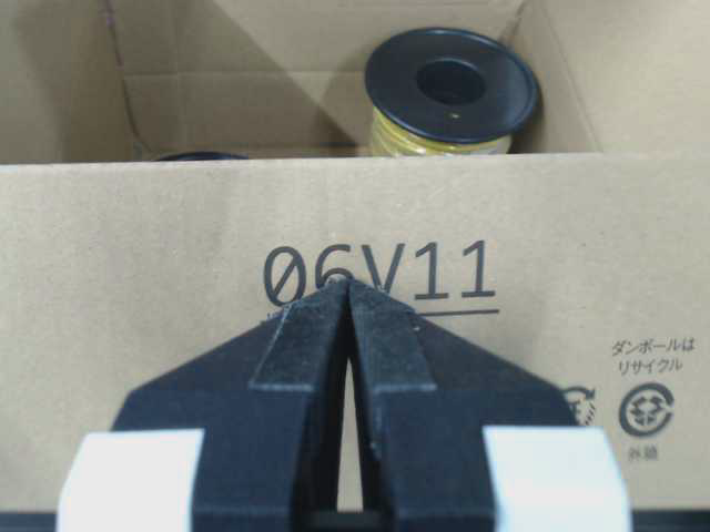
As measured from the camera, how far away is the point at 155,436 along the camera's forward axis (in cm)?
8.4

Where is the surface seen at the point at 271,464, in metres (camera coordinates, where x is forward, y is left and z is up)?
(0.080, 0.009, -0.021)

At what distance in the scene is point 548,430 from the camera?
0.083 meters

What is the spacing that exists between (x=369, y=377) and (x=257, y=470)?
0.086 ft

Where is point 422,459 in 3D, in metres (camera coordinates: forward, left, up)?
(0.081, -0.008, -0.021)

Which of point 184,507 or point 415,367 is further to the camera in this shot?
point 415,367

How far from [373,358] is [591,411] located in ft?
0.370

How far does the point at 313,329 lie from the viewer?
4.88 inches

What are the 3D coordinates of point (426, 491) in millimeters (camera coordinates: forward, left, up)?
(77, -8, -23)

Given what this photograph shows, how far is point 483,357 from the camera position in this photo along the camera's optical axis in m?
0.108

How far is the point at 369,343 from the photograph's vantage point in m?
0.120

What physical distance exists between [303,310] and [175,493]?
2.39 inches

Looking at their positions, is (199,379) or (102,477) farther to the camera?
(199,379)

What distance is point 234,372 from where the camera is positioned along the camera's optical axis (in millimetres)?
104

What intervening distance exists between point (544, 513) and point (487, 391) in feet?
0.063

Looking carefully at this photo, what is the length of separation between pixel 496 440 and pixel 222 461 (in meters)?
0.031

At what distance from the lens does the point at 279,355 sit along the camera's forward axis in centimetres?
11.1

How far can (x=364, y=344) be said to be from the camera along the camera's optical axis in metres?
0.119

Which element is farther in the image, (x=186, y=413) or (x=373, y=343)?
(x=373, y=343)

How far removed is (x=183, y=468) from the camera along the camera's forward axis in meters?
0.079
